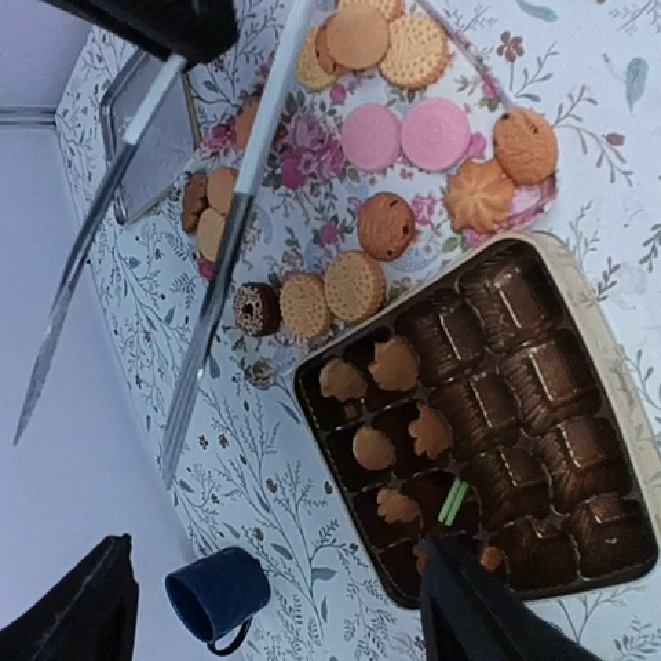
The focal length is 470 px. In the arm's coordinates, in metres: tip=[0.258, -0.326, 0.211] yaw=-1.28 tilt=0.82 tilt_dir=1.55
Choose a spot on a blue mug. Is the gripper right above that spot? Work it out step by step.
Blue mug: pixel (215, 595)
Spot straight below the gripper: (536, 365)
Error right in the image: about -0.237 m
Error up in the image: about -0.286 m
Image right, in the arm's axes = (cos(yaw), sin(yaw)) = (cos(-1.28), sin(-1.28)) = (0.287, -0.958)
Image up, in the arm's axes = (-sin(yaw), cos(yaw)) = (0.958, 0.287)
Move = error right * image right + error up * image up = -0.237 * (0.287, -0.958) + (-0.286) * (0.958, 0.287) = (-0.342, 0.145) m
Target = tip + move = (0.258, -0.326) + (-0.342, 0.145) = (-0.084, -0.181) m
Length of the move = sqrt((-0.342)^2 + 0.145^2) = 0.371 m
Lined up (within 0.02 m)? 0.371 >= 0.02, so no
